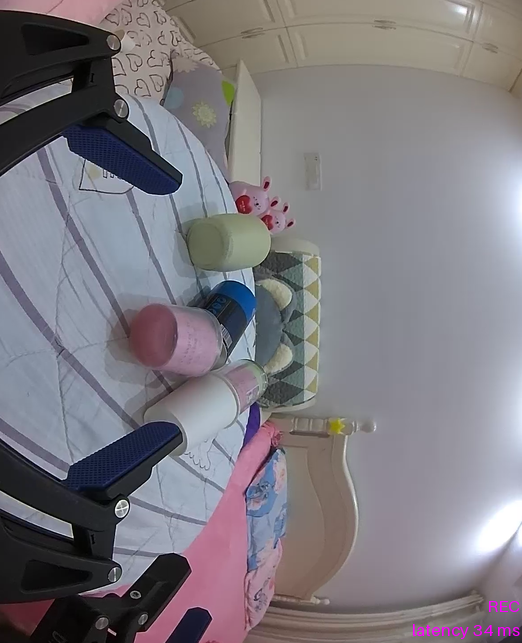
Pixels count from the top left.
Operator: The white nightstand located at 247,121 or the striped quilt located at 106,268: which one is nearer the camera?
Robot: striped quilt
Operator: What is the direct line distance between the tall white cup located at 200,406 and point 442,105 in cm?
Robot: 199.5
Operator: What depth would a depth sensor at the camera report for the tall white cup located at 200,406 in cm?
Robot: 24.6
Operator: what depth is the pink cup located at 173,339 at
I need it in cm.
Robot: 20.8
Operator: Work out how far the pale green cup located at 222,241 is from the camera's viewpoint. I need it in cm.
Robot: 28.7
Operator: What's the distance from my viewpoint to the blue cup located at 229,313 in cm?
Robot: 30.2
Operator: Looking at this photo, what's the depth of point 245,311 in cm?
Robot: 32.9
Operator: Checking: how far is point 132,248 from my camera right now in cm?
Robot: 21.2
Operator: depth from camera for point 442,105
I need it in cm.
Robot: 101.7
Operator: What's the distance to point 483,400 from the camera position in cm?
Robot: 104.1
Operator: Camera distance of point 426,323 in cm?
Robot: 114.2
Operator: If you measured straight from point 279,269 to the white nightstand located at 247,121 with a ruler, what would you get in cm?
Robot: 83.5
